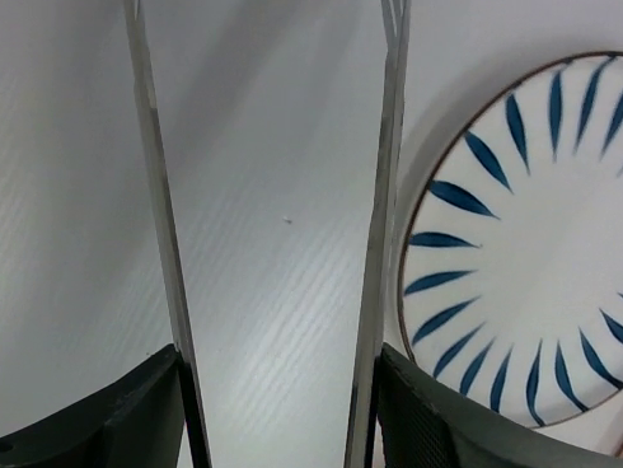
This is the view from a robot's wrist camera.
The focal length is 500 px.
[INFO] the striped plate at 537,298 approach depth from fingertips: 9.5cm
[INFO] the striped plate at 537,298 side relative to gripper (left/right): right
